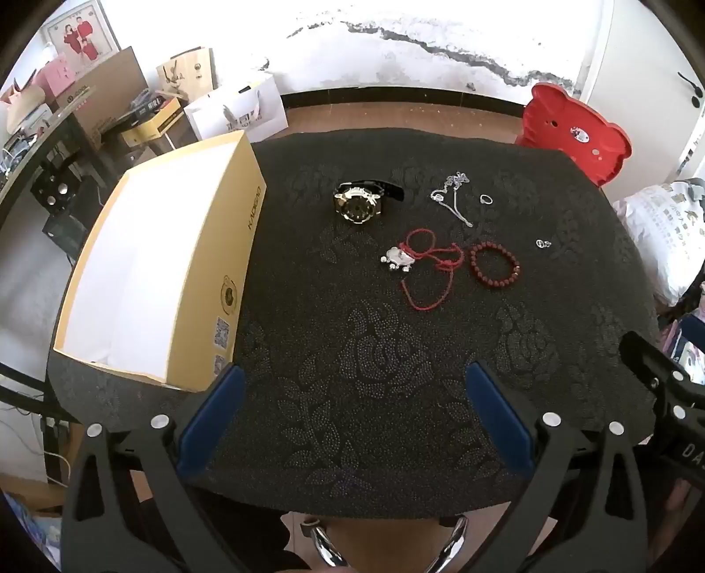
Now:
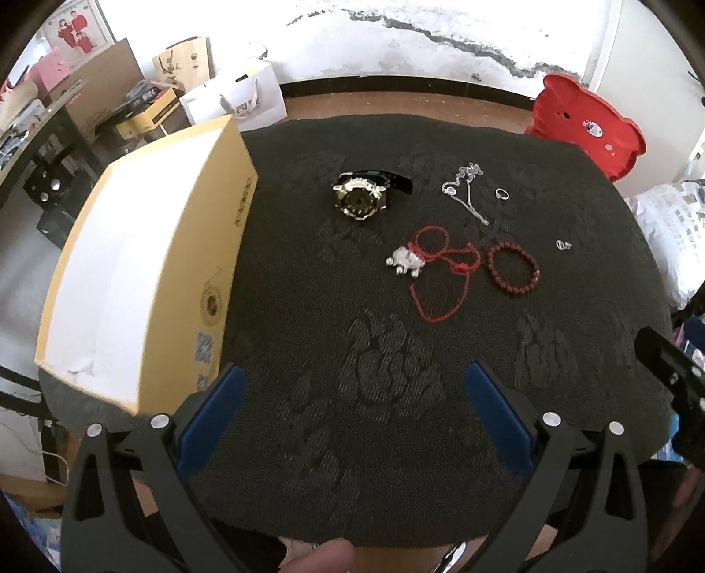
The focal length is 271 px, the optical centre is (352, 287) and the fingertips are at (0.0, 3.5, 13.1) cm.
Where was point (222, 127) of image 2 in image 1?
[236, 141]
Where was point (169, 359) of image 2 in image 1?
[194, 339]
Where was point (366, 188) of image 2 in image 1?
[363, 196]
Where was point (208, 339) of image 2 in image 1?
[225, 325]
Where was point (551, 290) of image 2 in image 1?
[530, 283]
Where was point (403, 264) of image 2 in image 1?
[396, 261]
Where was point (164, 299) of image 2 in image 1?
[191, 286]
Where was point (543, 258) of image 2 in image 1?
[524, 256]
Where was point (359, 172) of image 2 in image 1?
[357, 182]
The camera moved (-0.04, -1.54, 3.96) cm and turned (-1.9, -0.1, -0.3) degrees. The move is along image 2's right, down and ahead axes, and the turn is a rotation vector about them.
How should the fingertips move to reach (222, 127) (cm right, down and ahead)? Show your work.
In image 1: (236, 141)
Lens distortion: too large to triangulate
Depth by eye ≈ 22.8 cm
Right of the camera ≈ -13.9 cm
Down from the camera ≈ -17.1 cm
Offset = (right, down, depth) − fingertips = (-13.9, -17.1, 22.8) − (0.0, 3.5, 13.1) = (-13.9, -20.6, 9.7) cm
Would closing now pinch that exact spot? no
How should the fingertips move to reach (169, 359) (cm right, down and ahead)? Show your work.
In image 1: (194, 339)
Lens distortion: too large to triangulate
Depth by eye ≈ 15.9 cm
Right of the camera ≈ -13.3 cm
Down from the camera ≈ 5.2 cm
Offset = (right, down, depth) − fingertips = (-13.3, 5.2, 15.9) − (0.0, 3.5, 13.1) = (-13.3, 1.7, 2.8) cm
Would closing now pinch that exact spot? no
